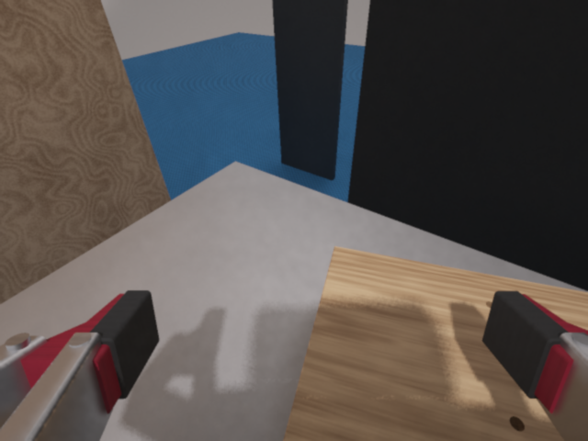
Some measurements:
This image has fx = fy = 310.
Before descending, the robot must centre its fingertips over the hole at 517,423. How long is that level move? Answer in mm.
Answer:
around 73 mm
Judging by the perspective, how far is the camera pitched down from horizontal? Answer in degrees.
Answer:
around 40°
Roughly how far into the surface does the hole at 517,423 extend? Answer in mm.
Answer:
around 4 mm
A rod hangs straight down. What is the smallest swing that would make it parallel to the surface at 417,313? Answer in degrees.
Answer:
around 90°
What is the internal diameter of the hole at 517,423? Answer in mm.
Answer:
around 5 mm
